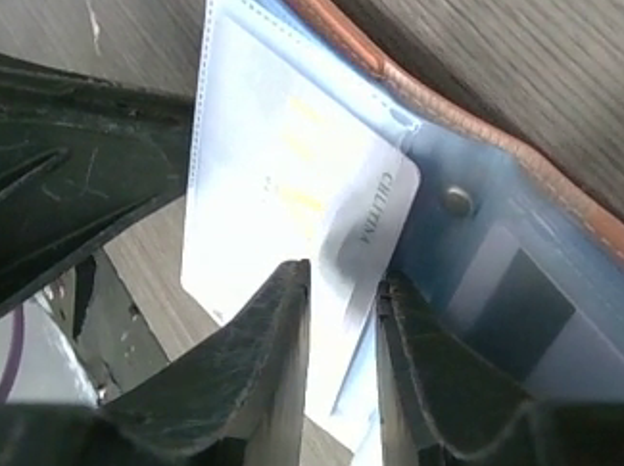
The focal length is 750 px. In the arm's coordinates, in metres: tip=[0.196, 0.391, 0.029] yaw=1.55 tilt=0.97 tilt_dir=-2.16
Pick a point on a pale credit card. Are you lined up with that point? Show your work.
Pale credit card: pixel (371, 221)
Spot straight below the gripper: (346, 279)
Gap right in the image ≈ 0.007 m
Gap up in the image ≈ 0.015 m
Image right, in the arm's axes = (cos(yaw), sin(yaw)) = (cos(1.55), sin(1.55)) = (0.021, 1.000)
Image up, in the arm's axes = (-sin(yaw), cos(yaw)) = (-1.000, 0.021)
Move = gap right × image right + gap up × image up = 0.007 × (0.021, 1.000) + 0.015 × (-1.000, 0.021) = (-0.015, 0.007) m
Target = tip + move = (0.196, 0.391) + (-0.015, 0.007) = (0.181, 0.398) m
Length of the move = √((-0.015)² + 0.007²) = 0.017 m
Lined up (within 0.02 m)? 0.017 < 0.02, so yes
